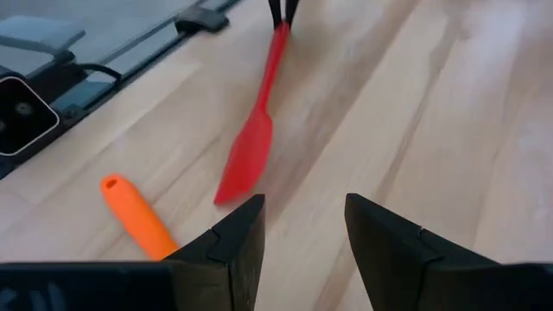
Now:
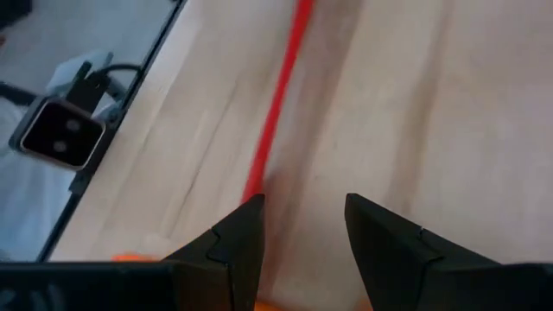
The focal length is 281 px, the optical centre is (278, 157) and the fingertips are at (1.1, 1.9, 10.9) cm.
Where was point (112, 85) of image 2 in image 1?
[85, 82]
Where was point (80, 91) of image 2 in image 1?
[50, 77]
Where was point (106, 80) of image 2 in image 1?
[82, 75]
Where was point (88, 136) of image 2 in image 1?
[34, 125]
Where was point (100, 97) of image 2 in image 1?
[67, 89]
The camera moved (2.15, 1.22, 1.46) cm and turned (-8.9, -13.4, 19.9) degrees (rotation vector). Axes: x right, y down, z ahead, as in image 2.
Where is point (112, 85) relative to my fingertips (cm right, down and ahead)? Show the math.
Match in image 1: (85, 82)
Lens distortion: small
With the camera's turn undone = (85, 82) rotated by (8.9, 13.4, -19.9) degrees = (145, 101)
Parallax in x = 145 - 112 = 33 px
Pixels from centre = 145 - 278 = -133 px
Depth = (focal length · move right - pixels from centre · move ahead) / parallax = (281 · 2.15 - (-133) · 1.46) / 33 = (604.15 - (-194.18)) / 33 = 798.33 / 33 = 24.2 cm
Right of the camera = (x - centre x) · depth / focal length = (112 - 278) · 24.2 / 281 = -14.3 cm
Down from the camera = (y - centre y) · depth / focal length = (85 - 157) · 24.2 / 281 = -6.2 cm
Offset = (right, down, depth) - fingertips = (-14.3, -6.2, 24.2) - (1.1, 1.9, 10.9) = (-15.4, -8.1, 13.3) cm
Is that point where the fingertips would close? no
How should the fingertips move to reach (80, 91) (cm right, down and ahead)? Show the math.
Match in image 1: (50, 77)
Lens distortion: small
With the camera's turn undone = (50, 77) rotated by (8.9, 13.4, -19.9) degrees = (119, 108)
Parallax in x = 119 - 80 = 39 px
Pixels from centre = 119 - 278 = -159 px
Depth = (focal length · move right - pixels from centre · move ahead) / parallax = (281 · 2.15 - (-159) · 1.46) / 39 = (604.15 - (-232.14)) / 39 = 836.29 / 39 = 21.4 cm
Right of the camera ≈ -15.3 cm
Down from the camera ≈ -5.1 cm
Offset = (right, down, depth) - fingertips = (-15.3, -5.1, 21.4) - (1.1, 1.9, 10.9) = (-16.4, -7.0, 10.5) cm
Is that point where the fingertips would close? no
